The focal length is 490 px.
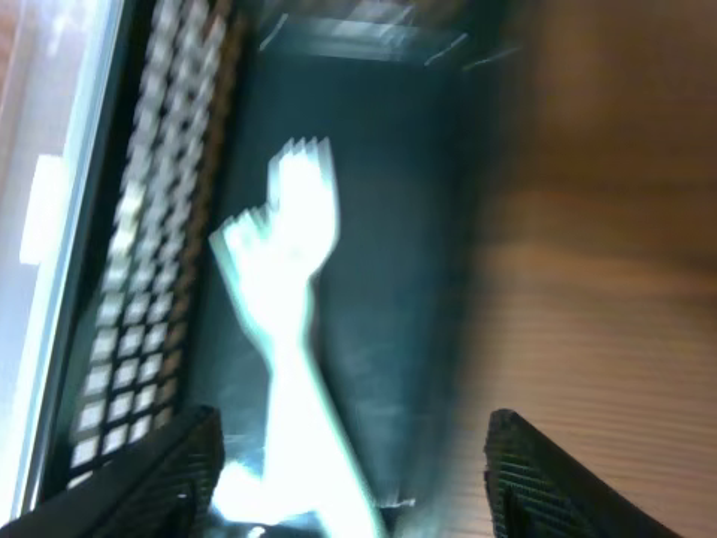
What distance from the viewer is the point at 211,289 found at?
9.31 inches

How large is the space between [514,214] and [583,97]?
0.06 metres

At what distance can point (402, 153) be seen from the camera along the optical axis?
0.768 feet

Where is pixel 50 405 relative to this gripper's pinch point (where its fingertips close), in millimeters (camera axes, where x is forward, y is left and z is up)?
(63, 101, -11)

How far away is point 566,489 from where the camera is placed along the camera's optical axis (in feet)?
0.21

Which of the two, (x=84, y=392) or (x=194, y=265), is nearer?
(x=84, y=392)

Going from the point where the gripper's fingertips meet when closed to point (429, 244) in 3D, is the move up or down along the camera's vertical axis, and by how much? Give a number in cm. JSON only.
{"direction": "up", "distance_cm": 4.6}

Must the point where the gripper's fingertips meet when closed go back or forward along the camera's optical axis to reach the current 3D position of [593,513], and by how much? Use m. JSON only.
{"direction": "back", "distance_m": 0.037}

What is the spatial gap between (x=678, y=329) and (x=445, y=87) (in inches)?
6.04

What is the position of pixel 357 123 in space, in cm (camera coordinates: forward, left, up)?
(23.7, 0.0, 7.1)

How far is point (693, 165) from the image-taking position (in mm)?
220

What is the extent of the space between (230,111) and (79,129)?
0.09 meters

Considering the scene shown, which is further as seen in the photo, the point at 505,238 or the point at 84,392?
the point at 505,238

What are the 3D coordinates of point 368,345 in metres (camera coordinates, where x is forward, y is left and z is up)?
(0.229, -0.004, -0.036)

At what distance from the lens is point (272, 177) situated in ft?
0.78

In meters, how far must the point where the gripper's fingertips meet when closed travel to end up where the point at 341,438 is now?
0.14

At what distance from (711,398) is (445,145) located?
16.3cm

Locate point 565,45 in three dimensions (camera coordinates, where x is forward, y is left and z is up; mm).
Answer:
(231, -99, 107)

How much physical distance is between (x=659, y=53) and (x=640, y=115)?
0.03m

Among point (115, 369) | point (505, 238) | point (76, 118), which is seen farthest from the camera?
point (505, 238)

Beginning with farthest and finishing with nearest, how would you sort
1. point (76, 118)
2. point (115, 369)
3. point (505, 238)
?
point (505, 238) → point (115, 369) → point (76, 118)

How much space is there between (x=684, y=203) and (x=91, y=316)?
25.1 cm

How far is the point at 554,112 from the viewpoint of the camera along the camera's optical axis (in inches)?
9.01

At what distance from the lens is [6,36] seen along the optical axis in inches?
10.40

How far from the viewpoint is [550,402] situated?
0.22 meters

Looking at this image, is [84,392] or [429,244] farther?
[429,244]

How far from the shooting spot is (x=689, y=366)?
214 millimetres
